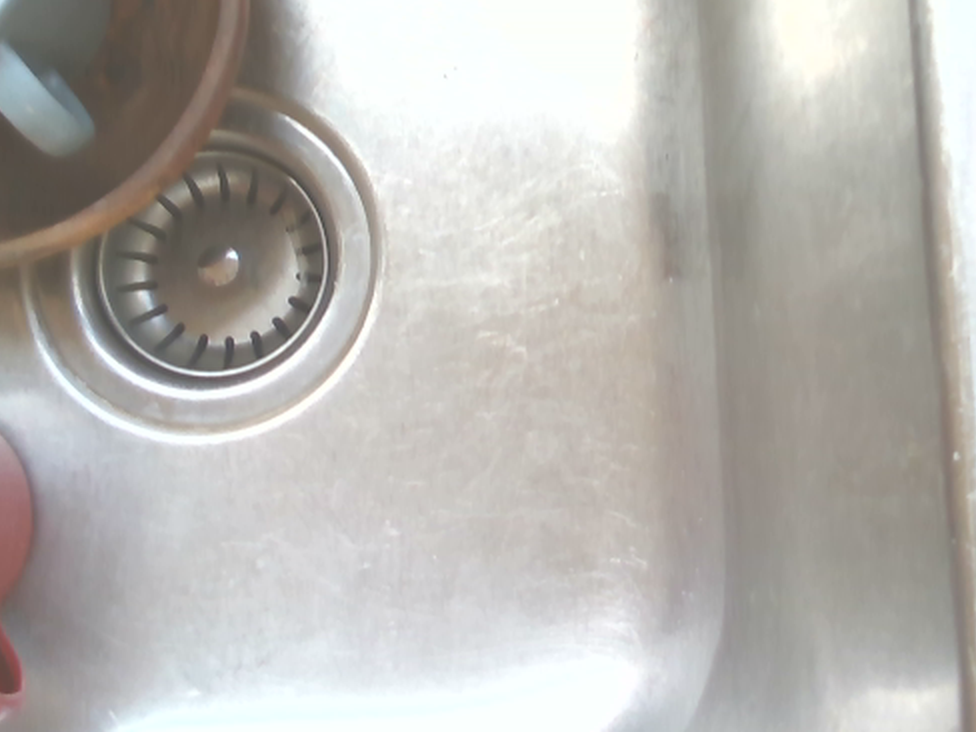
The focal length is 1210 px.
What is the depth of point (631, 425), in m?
0.40
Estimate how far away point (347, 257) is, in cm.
39.6
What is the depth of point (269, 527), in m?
0.39
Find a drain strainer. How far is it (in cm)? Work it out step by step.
Location: (211, 281)
Endpoints: (136, 349), (308, 199)
Span in pixels = sqrt((308 - 136)^2 + (349 - 199)^2) = 228 px
Actual span: about 7.4 cm
Distance = focal length * actual span / span in pixels = 1210 * 7.4 / 228 = 39.3 cm
